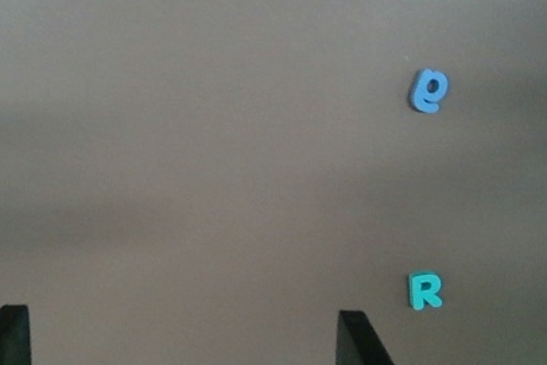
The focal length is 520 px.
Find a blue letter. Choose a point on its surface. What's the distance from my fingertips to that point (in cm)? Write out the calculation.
Where the fingertips would meet: pixel (184, 335), depth ≈ 16.4 cm
Blue letter: pixel (430, 88), depth ≈ 41.7 cm
Ahead = object depth - fingertip depth = 41.7 - 16.4 = 25.3 cm
Right of the fingertips ≈ 18.1 cm
Down from the fingertips ≈ -10.2 cm
Distance = √(ahead² + right² + down²) = √(25.3² + 18.1² + (-10.2)²) = 32.7 cm
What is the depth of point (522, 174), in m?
0.436
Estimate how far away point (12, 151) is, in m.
0.428
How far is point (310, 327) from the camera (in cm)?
46.8
